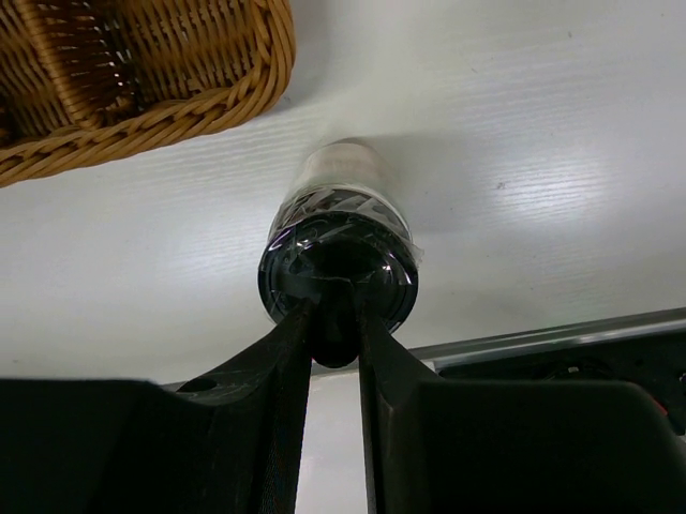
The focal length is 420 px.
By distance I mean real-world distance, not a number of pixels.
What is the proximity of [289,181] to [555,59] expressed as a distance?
16.9 cm

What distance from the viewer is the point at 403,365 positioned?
0.086m

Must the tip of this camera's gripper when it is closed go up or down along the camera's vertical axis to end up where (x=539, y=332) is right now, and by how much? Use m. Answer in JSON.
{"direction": "down", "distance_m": 0.040}

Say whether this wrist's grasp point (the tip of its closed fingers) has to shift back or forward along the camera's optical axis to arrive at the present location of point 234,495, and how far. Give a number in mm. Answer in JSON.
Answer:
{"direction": "back", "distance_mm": 103}

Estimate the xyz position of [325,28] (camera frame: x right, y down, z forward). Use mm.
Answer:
(-15, -123, 228)

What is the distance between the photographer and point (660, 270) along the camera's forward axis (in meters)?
0.290

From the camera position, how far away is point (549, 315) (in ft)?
1.012

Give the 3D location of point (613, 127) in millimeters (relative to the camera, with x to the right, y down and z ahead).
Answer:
(155, -75, 248)

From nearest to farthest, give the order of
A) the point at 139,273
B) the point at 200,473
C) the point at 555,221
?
1. the point at 200,473
2. the point at 555,221
3. the point at 139,273

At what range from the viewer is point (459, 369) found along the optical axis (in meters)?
0.324

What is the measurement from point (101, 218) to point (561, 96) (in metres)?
0.300

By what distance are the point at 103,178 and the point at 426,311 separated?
9.28 inches

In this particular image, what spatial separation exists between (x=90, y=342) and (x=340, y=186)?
26.9 centimetres

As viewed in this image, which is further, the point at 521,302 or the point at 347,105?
the point at 521,302

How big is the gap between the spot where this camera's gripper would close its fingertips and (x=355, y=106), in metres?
0.143

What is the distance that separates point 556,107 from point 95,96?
246 mm

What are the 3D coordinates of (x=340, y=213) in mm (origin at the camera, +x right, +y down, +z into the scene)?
(-5, -15, 160)

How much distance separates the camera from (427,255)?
0.945 ft

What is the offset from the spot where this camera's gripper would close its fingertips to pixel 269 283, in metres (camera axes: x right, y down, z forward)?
(-0.027, -0.007, 0.019)

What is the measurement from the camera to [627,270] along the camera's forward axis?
0.291 metres

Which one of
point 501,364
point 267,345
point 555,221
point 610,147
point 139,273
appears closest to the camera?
point 267,345

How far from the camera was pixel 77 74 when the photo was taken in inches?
7.50

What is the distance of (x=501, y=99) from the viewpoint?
24.2 cm

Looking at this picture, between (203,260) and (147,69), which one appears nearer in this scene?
(147,69)

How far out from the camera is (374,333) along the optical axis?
0.360 feet

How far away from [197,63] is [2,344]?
280 millimetres

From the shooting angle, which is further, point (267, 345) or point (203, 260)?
point (203, 260)
